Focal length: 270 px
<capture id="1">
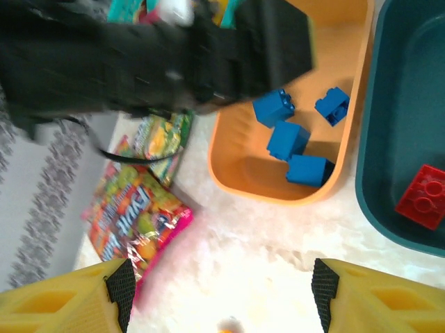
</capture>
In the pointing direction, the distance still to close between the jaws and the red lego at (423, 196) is 0.131 m.
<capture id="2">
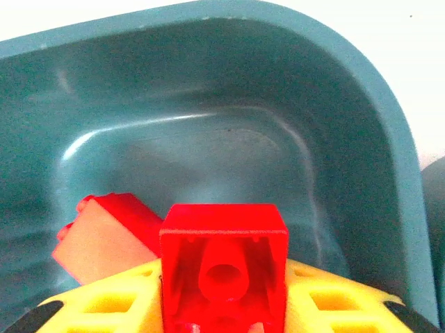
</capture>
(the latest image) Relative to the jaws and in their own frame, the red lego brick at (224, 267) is 0.000 m left, 0.017 m up and 0.014 m back.
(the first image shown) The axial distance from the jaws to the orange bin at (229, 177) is 0.243 m.
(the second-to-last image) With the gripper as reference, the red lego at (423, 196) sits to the right.
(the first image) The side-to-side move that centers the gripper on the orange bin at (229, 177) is 0.010 m right.
